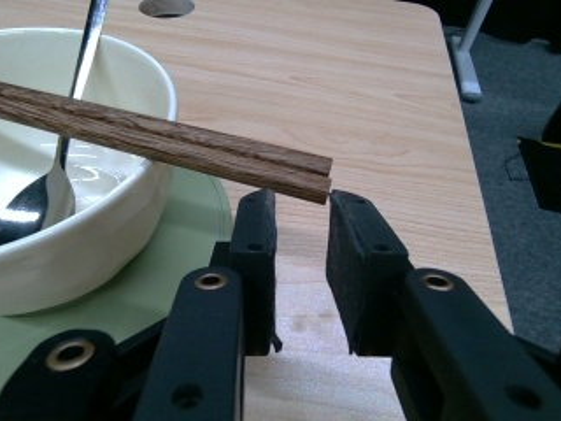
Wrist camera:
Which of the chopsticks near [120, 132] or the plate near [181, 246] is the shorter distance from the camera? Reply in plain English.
Between the chopsticks near [120, 132] and the plate near [181, 246], the one more in the foreground is the chopsticks.
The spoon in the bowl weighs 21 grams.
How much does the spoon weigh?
The spoon weighs 21 grams.
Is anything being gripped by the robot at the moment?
Nothing is gripped.
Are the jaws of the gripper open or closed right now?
The gripper is open, with a gap between its jaws.
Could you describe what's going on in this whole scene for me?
A black gripper reaches over a light wooden table. On the left, a cream bowl with a metal spoon inside sits on a green plate, and brown wooden chopsticks rest across the bowl. Grey carpet is visible beyond the edge of the table.
